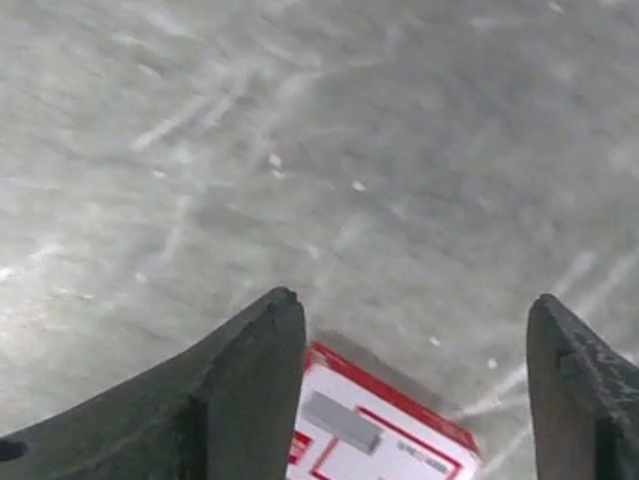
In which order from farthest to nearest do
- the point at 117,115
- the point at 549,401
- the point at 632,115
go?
the point at 632,115 > the point at 117,115 > the point at 549,401

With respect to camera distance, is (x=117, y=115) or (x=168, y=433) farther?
(x=117, y=115)

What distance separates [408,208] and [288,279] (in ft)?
0.14

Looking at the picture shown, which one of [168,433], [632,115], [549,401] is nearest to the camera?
[168,433]

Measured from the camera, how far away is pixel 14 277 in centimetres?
24.6

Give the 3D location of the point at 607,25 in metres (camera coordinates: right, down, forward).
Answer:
(0.093, -0.070, 0.250)

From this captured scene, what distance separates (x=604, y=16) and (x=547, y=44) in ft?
0.07

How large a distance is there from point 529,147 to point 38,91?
14.6 cm

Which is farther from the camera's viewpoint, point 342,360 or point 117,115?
point 342,360

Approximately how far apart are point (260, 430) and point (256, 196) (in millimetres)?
139

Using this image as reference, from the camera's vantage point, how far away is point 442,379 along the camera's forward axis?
0.27 meters

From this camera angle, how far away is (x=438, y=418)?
27.3 cm

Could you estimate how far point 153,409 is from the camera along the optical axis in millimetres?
92

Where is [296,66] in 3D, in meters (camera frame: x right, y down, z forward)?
(-0.006, -0.051, 0.241)

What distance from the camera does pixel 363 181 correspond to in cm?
25.3

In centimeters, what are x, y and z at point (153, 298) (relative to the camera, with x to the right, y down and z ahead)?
(-4.8, 1.7, 25.3)

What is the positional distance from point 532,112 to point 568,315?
0.480ft

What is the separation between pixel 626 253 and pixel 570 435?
0.645 ft

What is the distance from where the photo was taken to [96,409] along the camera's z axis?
0.310ft

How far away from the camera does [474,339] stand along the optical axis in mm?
272

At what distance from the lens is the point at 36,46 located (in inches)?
9.09

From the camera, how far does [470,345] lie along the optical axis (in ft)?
0.89

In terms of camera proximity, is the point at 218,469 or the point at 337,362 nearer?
the point at 218,469
